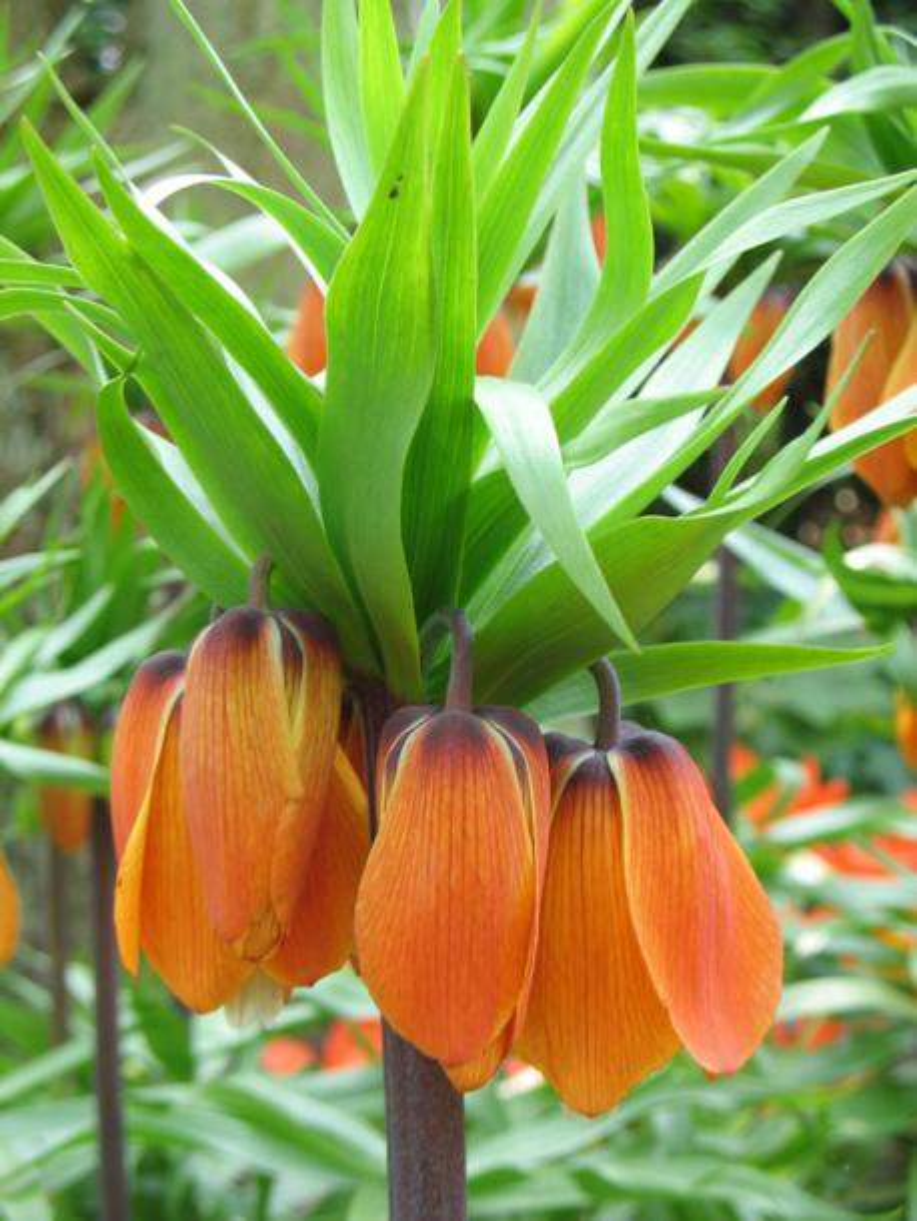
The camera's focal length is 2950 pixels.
breadth of the orange bell-shaped flower @ (451,869) (millimetres) = 27
the thick plant stem @ (413,1081) / the green leaf @ (379,387) distance (millimetres) = 121
larger physical object the orange flower cluster @ (443,875) or the orange bell-shaped flower @ (451,869) = orange flower cluster
length estimate for the green leaf @ (379,387) (millimetres) = 96
distance from camera to the orange bell-shaped flower @ (451,869) (millimetres) = 463
